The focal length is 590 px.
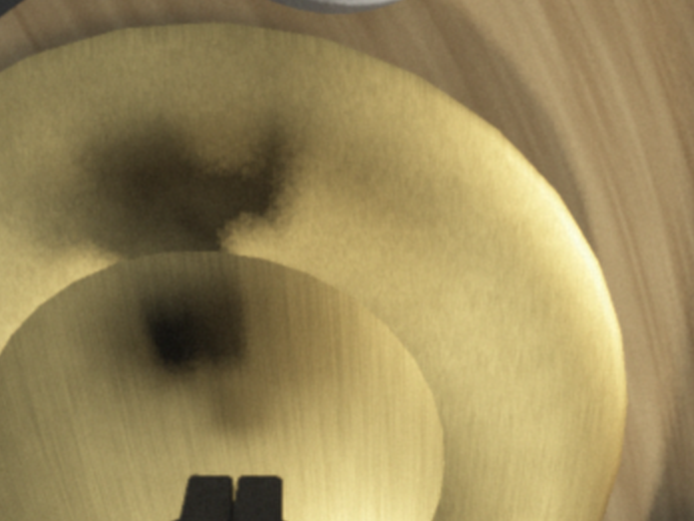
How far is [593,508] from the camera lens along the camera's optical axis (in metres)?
0.145

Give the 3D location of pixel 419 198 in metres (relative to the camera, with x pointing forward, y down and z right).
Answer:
(0.123, -0.013, 0.015)

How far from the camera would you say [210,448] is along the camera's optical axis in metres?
0.138

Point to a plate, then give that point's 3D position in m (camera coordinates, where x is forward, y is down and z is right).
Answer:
(216, 330), at (0.131, 0.016, -0.030)

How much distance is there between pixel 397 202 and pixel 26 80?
7.9cm

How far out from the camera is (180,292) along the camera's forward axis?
12.8 cm

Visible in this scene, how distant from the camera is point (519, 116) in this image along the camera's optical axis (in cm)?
13.5

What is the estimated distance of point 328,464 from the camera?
14.4 centimetres

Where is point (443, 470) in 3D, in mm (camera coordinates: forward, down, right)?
(149, 55, 27)

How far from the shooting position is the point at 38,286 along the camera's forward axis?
12.1 centimetres

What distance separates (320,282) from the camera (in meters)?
0.133

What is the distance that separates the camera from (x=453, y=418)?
0.145m

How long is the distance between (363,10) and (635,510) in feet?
0.565
